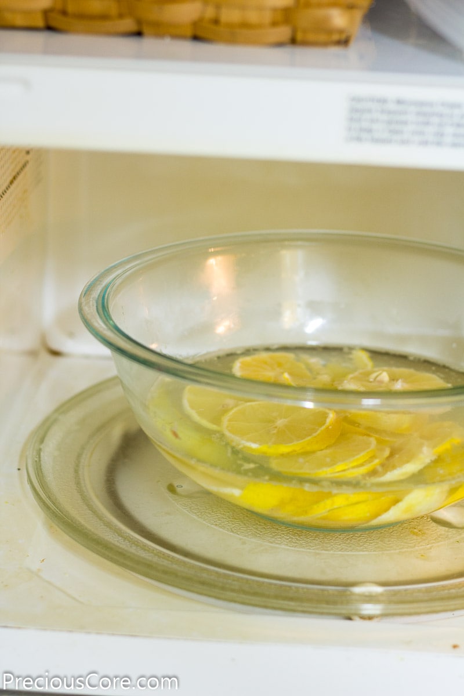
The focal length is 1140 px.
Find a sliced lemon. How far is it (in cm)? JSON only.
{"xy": [279, 427], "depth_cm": 53.8}
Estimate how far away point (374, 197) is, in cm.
70.6
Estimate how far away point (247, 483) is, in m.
0.514
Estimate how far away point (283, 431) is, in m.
0.535
